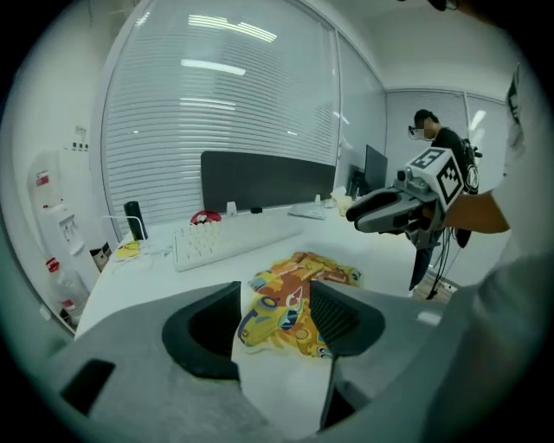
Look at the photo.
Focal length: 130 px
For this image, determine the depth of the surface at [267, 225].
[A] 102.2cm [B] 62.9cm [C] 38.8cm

[C]

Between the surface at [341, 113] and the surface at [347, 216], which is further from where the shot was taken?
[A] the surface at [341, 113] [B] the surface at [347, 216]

[A]

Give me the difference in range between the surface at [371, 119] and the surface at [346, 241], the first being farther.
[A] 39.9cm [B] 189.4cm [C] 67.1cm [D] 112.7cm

[C]

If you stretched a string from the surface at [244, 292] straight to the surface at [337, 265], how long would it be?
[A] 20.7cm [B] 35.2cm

[A]

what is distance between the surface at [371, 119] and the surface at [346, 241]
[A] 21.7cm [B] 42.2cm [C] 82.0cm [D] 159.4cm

[D]

